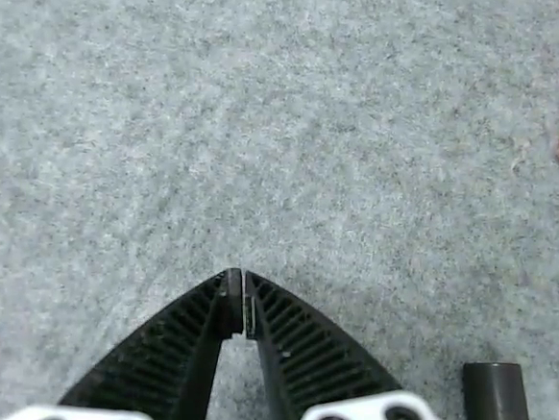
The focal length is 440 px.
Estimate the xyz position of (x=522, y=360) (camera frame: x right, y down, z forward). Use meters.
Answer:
(0.085, 0.053, 0.157)

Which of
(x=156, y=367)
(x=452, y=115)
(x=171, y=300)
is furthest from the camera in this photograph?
(x=452, y=115)

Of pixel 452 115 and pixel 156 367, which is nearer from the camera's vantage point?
pixel 156 367

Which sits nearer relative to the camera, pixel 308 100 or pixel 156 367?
pixel 156 367

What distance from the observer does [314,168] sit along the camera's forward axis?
0.170 meters

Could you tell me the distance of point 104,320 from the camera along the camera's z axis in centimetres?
14.4

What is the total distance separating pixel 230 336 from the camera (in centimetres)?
12.0

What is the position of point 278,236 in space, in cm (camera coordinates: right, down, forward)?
(-0.1, 1.0, 16.0)

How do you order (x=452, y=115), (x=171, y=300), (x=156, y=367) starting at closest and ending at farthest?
(x=156, y=367)
(x=171, y=300)
(x=452, y=115)

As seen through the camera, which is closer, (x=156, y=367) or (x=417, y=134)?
(x=156, y=367)

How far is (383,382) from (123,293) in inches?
3.78

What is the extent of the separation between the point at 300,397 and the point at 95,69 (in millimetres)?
151

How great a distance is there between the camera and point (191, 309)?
4.39 inches

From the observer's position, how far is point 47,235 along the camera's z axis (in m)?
0.151

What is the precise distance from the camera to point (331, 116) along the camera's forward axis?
0.586 ft

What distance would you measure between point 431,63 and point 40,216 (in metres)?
0.169

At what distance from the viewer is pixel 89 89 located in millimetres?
170

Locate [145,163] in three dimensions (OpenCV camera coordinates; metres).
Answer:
(-0.051, -0.017, 0.163)

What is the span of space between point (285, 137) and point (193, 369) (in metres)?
0.104

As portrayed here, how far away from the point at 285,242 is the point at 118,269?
0.196 feet

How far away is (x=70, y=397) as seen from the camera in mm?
83

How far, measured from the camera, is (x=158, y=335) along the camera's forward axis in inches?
3.99

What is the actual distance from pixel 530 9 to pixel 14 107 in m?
0.229
